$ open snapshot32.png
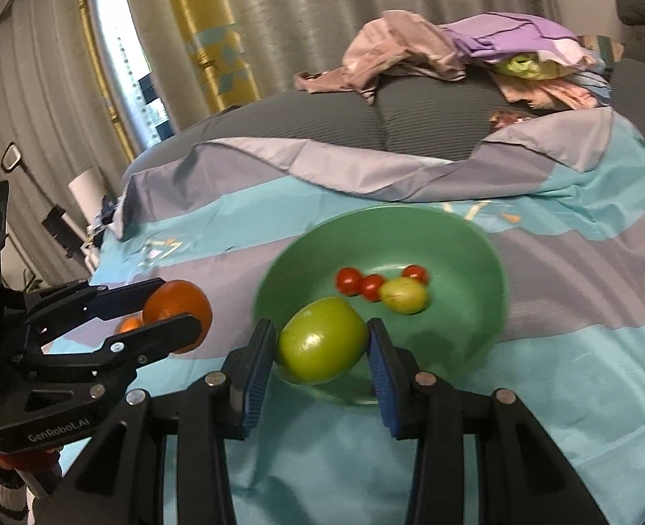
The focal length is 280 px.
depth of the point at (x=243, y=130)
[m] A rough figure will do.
That's 0.53m.

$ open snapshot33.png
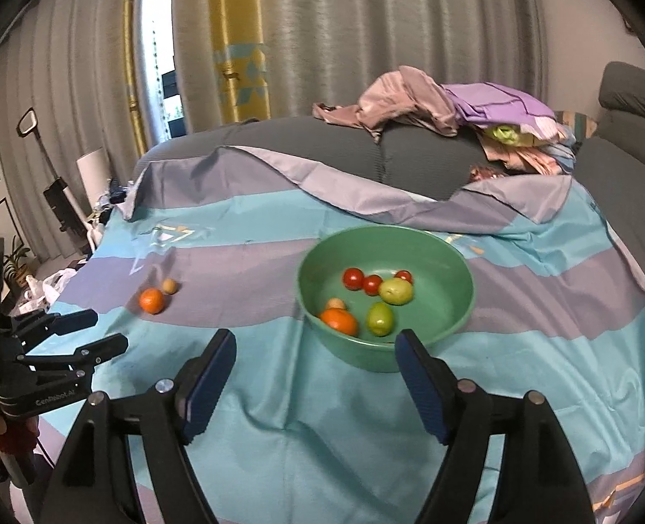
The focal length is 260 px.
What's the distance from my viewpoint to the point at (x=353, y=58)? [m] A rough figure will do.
Looks like 0.80m.

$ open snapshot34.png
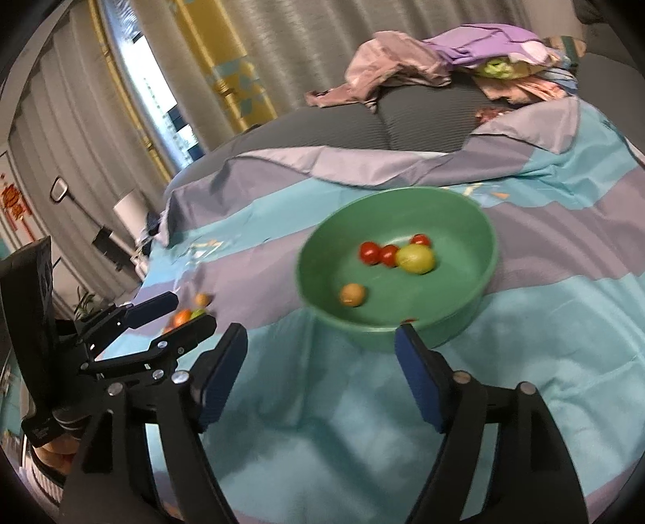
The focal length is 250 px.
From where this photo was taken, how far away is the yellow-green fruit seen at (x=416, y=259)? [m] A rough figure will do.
The depth is 0.27m.

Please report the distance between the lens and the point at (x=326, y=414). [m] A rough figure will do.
Roughly 0.20m from the viewpoint.

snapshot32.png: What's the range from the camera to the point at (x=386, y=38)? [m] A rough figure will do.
That's 0.41m.

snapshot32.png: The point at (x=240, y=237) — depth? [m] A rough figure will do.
Looks like 0.47m.

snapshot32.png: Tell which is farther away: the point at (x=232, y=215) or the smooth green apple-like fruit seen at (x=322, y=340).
The point at (x=232, y=215) is deeper.

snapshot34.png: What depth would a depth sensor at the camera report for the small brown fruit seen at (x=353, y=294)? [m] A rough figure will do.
Somewhere near 0.28m.

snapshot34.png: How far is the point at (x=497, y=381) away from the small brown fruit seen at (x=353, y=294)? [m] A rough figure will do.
Estimated: 0.18m.

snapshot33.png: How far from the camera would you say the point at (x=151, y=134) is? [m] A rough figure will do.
Somewhere near 0.89m.

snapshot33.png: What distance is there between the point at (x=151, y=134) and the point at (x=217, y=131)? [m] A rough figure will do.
0.56m

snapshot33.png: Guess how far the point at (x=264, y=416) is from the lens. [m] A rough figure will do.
The depth is 0.20m.

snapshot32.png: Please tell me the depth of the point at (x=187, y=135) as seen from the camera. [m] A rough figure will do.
Roughly 0.59m.

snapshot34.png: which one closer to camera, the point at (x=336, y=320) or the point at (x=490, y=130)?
The point at (x=336, y=320), it seems.

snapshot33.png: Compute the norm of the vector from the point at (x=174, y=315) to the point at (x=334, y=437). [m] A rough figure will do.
~0.29m

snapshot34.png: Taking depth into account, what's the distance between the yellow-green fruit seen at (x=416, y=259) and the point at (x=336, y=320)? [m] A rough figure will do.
I'd say 0.13m.

